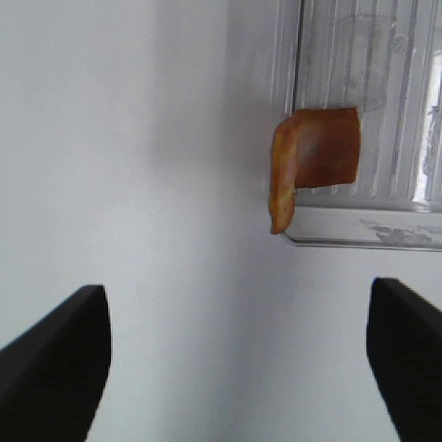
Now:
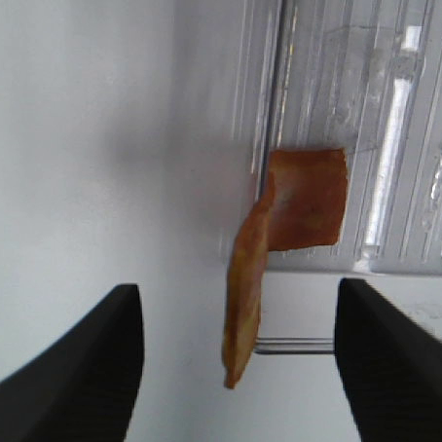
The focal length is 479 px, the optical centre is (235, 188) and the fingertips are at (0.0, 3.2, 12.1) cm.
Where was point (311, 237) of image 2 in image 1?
[333, 176]
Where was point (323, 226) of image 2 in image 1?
[343, 168]
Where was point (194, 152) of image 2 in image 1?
[242, 113]
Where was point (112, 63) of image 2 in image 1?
[184, 49]
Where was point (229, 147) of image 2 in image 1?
[267, 108]
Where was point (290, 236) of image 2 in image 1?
[317, 176]
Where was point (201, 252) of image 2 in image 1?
[247, 191]
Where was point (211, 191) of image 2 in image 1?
[255, 143]
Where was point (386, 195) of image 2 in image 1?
[392, 145]
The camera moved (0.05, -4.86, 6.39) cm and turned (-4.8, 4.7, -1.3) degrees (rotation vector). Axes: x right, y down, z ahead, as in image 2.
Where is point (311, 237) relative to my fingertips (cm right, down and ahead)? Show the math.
In image 1: (333, 176)
Lens distortion: small
With the camera's turn undone = (333, 176) rotated by (4.8, -4.7, 1.3) degrees = (294, 138)
Shift in y = 138 - 237 = -99 px
Pixels from centre = 138 - 188 = -50 px
Depth = (focal length × move down - pixels from centre × move ahead) / shift = (479 × (-4.86) - (-50) × 6.39) / (-99) = (-2327.94 - (-319.5)) / (-99) = -2008.44 / (-99) = 20.3 cm
Right of the camera = (x - centre x) × depth / focal length = (311 - 235) × 20.3 / 479 = 3.2 cm
Down from the camera = (y - centre y) × depth / focal length = (237 - 188) × 20.3 / 479 = 2.1 cm
From the fingertips = (right, down, depth) - fingertips = (3.2, 2.1, 20.3) - (0.0, 3.2, 12.1) = (3.2, -1.1, 8.2) cm
Between the fingers? no
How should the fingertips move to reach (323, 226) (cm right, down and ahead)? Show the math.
In image 1: (343, 168)
Lens distortion: small
With the camera's turn undone = (343, 168) rotated by (4.8, -4.7, 1.3) degrees = (304, 130)
Shift in y = 130 - 226 = -96 px
Pixels from centre = 130 - 188 = -58 px
Depth = (focal length × move down - pixels from centre × move ahead) / shift = (479 × (-4.86) - (-58) × 6.39) / (-96) = (-2327.94 - (-370.62)) / (-96) = -1957.32 / (-96) = 20.4 cm
Right of the camera = (x - centre x) × depth / focal length = (323 - 235) × 20.4 / 479 = 3.7 cm
Down from the camera = (y - centre y) × depth / focal length = (226 - 188) × 20.4 / 479 = 1.6 cm
From the fingertips = (right, down, depth) - fingertips = (3.7, 1.6, 20.4) - (0.0, 3.2, 12.1) = (3.7, -1.6, 8.3) cm
Between the fingers? no
